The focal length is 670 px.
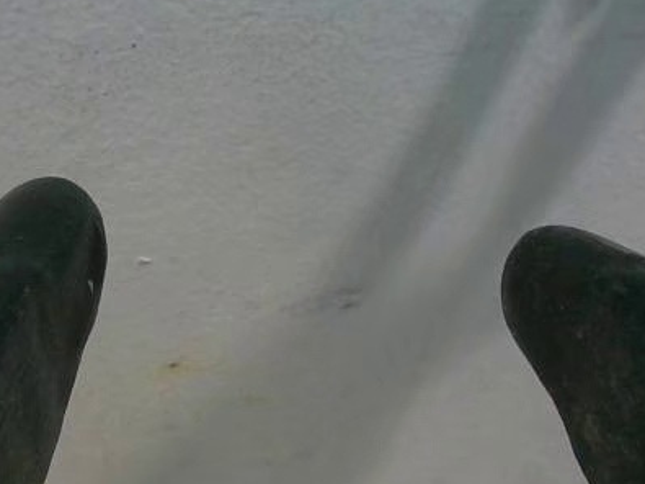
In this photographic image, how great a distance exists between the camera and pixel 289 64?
20.0 cm

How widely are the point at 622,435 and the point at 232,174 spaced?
0.160 m

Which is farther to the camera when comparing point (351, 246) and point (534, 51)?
point (351, 246)

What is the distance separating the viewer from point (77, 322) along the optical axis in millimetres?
85

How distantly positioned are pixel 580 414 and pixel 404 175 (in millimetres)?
156

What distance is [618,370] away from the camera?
7.9 centimetres

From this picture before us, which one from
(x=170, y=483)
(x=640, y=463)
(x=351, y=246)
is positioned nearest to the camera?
(x=640, y=463)

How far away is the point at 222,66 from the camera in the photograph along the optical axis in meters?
0.195

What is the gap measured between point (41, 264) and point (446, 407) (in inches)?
11.38

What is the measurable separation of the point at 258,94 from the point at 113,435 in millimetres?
173

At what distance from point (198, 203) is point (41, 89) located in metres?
0.064

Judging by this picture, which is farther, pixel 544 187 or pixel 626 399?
pixel 544 187

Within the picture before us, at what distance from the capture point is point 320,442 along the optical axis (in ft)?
1.087

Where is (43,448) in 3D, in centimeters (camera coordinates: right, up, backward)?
(-3.3, -2.4, -7.8)

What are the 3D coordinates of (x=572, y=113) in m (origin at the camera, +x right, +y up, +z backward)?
(0.087, 0.045, -0.238)

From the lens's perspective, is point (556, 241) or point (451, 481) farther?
point (451, 481)

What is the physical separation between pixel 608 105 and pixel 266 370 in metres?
0.168

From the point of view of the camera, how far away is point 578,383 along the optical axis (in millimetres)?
88

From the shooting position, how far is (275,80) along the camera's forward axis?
0.663 ft

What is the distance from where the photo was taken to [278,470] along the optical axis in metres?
0.338

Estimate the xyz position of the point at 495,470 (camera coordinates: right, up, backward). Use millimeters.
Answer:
(95, -125, -384)

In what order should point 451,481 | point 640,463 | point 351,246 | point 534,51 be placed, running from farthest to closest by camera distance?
point 451,481
point 351,246
point 534,51
point 640,463

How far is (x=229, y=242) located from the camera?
23.9 cm
